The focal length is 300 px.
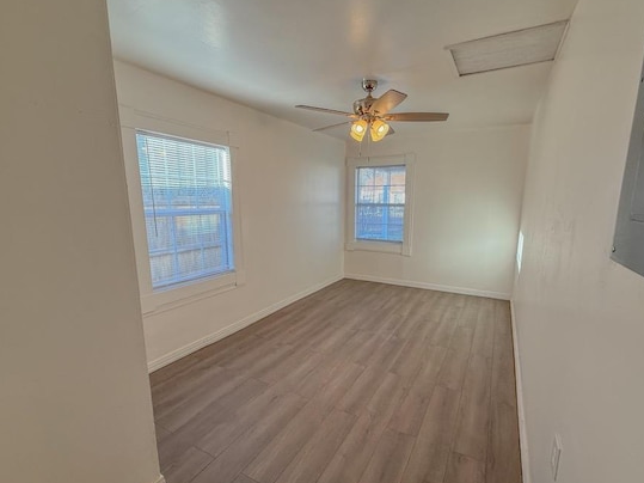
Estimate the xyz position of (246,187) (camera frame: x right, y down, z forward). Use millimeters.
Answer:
(-794, -579, 3318)

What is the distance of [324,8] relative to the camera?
157 cm

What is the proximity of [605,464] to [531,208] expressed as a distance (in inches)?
102

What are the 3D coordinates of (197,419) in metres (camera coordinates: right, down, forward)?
(-0.80, 1.16, 1.96)

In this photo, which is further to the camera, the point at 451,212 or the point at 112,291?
the point at 451,212

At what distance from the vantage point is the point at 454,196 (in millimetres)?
4255

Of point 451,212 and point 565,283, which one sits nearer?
point 565,283

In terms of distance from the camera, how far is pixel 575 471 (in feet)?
2.49

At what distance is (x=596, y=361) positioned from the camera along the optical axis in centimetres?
71

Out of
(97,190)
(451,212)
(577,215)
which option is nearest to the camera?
(577,215)

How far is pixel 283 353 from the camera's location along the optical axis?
278 cm

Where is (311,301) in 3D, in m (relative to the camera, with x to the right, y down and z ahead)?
(-0.13, 0.86, 4.17)

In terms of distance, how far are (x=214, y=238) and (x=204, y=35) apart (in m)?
1.76

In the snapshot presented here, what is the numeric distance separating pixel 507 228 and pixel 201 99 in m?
3.97

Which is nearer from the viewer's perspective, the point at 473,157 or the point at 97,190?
the point at 97,190

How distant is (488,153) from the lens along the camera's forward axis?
396 centimetres

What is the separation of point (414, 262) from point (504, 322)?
5.41 feet

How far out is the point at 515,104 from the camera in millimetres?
2968

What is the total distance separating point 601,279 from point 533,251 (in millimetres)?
1616

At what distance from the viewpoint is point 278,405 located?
6.70 feet

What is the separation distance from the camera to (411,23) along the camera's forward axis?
1.65 m

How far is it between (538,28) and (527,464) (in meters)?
2.37

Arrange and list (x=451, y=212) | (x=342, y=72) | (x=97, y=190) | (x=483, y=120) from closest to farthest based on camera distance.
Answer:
(x=97, y=190), (x=342, y=72), (x=483, y=120), (x=451, y=212)
